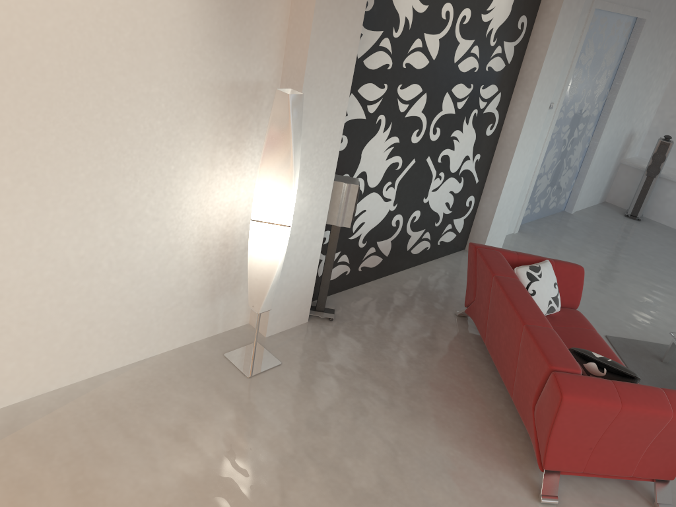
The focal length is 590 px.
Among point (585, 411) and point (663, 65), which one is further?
point (663, 65)

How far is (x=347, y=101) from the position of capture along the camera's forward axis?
12.1ft

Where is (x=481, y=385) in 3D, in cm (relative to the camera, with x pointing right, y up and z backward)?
(100, -92, -409)

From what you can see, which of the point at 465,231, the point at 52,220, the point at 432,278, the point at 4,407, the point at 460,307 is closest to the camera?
the point at 52,220

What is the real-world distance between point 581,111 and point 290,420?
17.7ft

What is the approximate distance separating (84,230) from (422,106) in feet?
8.85

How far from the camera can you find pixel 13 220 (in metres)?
2.75

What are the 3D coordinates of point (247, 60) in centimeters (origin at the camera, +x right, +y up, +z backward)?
(-50, 108, -327)

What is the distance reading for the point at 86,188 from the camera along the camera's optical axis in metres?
2.93

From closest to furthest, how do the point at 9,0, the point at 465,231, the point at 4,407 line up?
the point at 9,0 < the point at 4,407 < the point at 465,231

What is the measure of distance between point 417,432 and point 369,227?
70.8 inches

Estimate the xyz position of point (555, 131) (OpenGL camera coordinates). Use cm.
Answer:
(247, 139, -664)

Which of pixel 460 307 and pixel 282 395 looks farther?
pixel 460 307

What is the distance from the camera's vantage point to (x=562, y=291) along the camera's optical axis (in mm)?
4489

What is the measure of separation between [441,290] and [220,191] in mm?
2465

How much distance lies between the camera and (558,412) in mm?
3028

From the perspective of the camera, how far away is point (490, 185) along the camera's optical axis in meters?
5.79

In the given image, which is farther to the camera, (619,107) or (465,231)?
(619,107)

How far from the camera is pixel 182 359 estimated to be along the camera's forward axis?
3765mm

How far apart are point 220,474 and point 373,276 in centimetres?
251

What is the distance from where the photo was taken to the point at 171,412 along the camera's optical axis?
3.34m

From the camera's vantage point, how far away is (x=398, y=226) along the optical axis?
5070mm

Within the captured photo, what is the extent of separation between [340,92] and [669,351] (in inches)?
134
